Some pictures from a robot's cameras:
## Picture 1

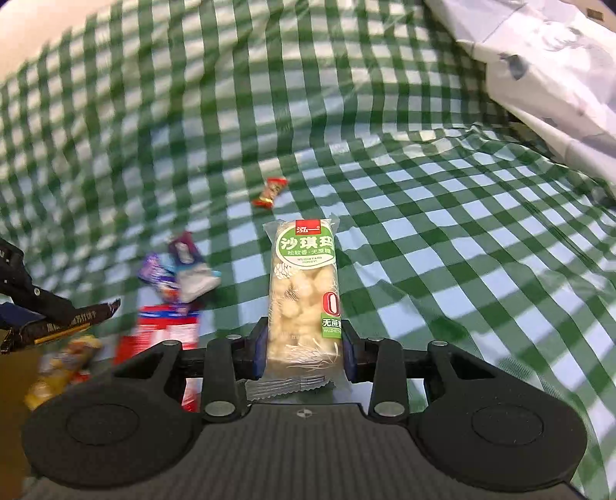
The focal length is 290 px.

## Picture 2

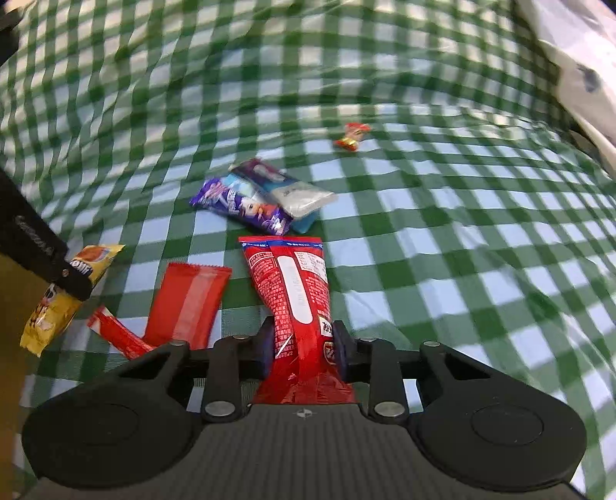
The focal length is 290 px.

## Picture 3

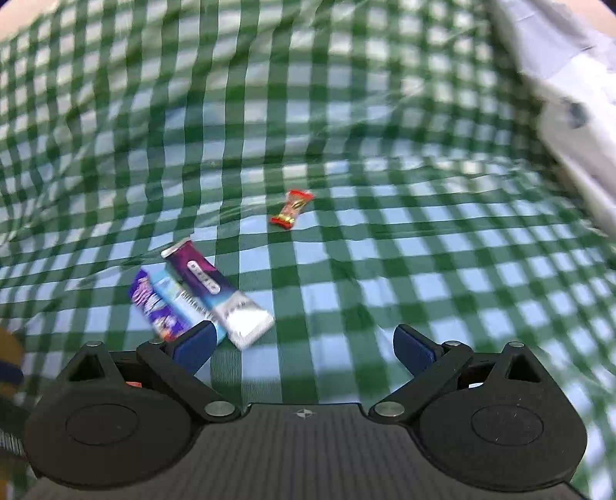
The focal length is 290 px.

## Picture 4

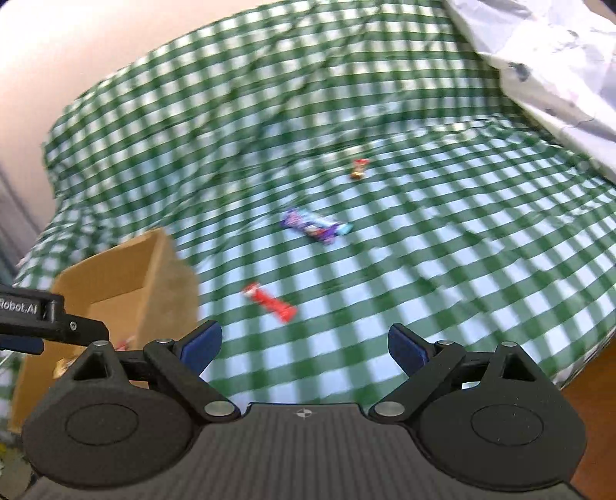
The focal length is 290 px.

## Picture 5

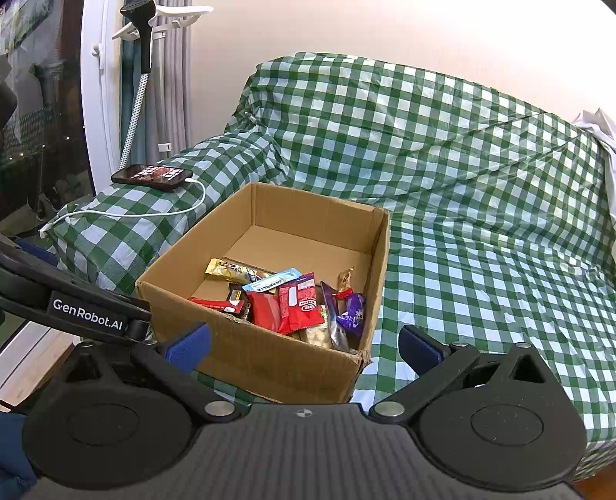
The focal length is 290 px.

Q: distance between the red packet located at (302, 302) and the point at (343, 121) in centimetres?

58.0 centimetres

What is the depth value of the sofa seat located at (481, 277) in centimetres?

57.9 centimetres

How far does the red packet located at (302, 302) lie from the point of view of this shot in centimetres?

40.1 centimetres

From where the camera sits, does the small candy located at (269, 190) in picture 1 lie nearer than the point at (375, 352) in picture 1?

no

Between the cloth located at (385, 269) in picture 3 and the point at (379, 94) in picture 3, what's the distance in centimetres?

28.1 centimetres

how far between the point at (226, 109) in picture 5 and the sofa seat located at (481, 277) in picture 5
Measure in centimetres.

105.6 centimetres

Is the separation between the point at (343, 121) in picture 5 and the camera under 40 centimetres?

no

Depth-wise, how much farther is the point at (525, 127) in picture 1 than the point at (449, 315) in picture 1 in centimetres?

25.8 centimetres

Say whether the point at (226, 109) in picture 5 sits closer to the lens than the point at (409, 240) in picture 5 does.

no

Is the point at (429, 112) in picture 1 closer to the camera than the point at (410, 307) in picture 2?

no

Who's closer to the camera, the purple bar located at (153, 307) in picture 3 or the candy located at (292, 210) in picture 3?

the purple bar

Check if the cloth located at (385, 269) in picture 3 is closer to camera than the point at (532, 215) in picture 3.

yes

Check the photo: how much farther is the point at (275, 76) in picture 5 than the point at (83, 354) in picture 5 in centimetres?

67.7 centimetres

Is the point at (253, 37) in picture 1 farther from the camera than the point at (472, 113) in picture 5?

no

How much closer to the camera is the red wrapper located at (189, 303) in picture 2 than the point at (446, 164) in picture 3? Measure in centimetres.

22.6 centimetres

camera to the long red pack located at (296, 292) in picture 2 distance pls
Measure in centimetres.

14.5 centimetres

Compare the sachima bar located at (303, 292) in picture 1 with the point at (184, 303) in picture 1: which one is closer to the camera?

the sachima bar located at (303, 292) in picture 1

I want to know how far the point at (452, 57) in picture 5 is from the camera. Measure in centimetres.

66.7 centimetres

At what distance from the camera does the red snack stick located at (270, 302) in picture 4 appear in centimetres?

41.8 centimetres

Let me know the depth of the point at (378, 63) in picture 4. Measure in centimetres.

57.6 centimetres

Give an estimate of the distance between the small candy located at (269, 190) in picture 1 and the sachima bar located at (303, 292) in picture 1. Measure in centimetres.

29.2 centimetres

